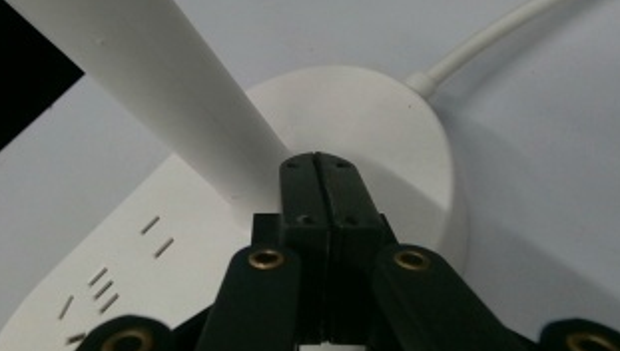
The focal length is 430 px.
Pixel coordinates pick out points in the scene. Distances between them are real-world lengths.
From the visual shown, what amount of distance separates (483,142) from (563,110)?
0.082 ft

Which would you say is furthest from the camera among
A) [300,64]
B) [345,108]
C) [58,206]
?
[58,206]

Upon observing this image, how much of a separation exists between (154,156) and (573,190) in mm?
178

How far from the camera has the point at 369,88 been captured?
0.138m

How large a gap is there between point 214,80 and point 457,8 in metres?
0.135

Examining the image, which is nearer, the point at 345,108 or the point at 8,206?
the point at 345,108

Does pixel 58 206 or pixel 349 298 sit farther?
pixel 58 206

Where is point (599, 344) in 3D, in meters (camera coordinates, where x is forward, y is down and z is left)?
(0.058, 0.021, -0.036)

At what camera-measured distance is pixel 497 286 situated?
12.3cm

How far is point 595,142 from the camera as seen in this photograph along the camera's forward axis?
0.133 meters

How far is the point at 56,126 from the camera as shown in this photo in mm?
282

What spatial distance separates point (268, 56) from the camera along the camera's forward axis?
8.82 inches

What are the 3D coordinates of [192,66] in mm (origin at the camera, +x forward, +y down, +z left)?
(85, -22, 24)

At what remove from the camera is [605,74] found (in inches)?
5.64

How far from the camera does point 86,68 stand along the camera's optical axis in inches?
3.11

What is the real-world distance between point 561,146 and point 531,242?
3.3cm

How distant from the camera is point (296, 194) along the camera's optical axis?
0.275ft

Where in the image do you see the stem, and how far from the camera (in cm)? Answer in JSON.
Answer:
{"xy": [150, 58], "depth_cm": 7.9}
